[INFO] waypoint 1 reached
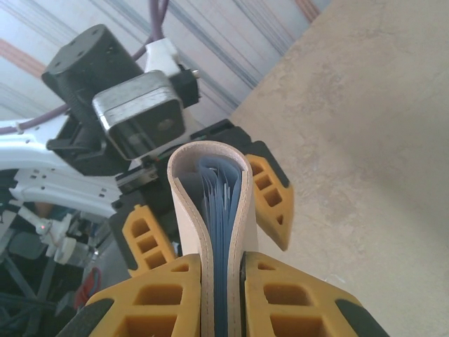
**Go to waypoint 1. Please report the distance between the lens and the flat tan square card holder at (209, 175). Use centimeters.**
10.7 centimetres.

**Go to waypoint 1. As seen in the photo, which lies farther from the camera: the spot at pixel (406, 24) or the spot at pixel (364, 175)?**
The spot at pixel (406, 24).

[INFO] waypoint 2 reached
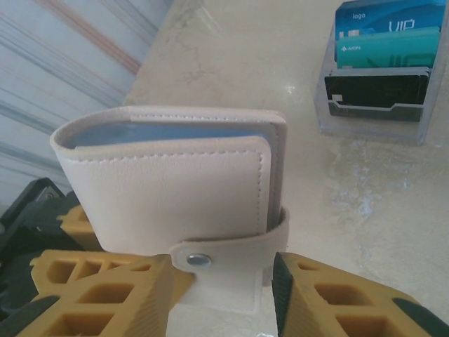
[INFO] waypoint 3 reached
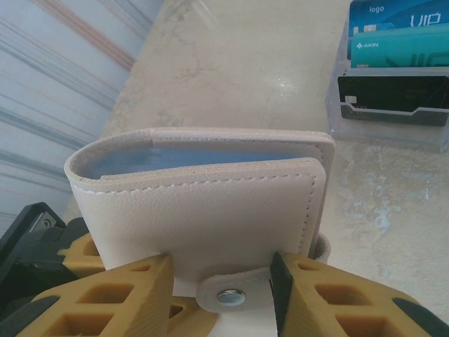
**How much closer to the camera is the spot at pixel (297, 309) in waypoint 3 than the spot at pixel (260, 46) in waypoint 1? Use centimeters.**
64.2 centimetres.

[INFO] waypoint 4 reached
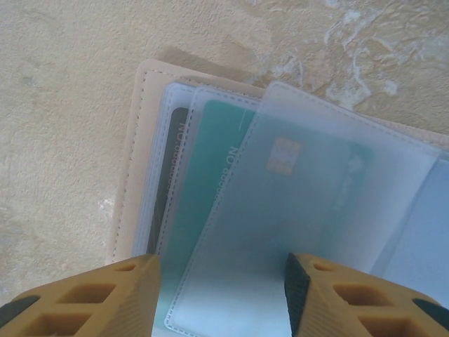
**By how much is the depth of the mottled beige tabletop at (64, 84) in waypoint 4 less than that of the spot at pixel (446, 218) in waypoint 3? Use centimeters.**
12.8 centimetres.

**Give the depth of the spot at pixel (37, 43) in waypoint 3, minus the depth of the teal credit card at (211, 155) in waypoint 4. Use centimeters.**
42.8 centimetres.

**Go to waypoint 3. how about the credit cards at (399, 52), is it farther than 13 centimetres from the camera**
Yes.

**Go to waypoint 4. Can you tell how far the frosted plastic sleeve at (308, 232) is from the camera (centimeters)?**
9.2 centimetres.

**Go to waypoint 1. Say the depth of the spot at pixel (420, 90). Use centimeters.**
37.0 centimetres.

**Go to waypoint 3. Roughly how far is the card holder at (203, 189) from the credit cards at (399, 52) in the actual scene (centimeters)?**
26.2 centimetres.

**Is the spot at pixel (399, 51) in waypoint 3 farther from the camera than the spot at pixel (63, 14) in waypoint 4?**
Yes.

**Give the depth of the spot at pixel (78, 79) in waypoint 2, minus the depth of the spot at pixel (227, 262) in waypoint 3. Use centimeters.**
51.3 centimetres.

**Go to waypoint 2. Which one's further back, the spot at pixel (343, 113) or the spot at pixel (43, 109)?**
The spot at pixel (43, 109).

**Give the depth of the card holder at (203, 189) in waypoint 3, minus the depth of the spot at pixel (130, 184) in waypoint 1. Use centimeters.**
-11.7 centimetres.

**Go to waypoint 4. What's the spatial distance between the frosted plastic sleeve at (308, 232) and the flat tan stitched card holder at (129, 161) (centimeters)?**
7.0 centimetres.

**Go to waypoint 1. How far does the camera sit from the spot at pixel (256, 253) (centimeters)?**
9.0 centimetres.

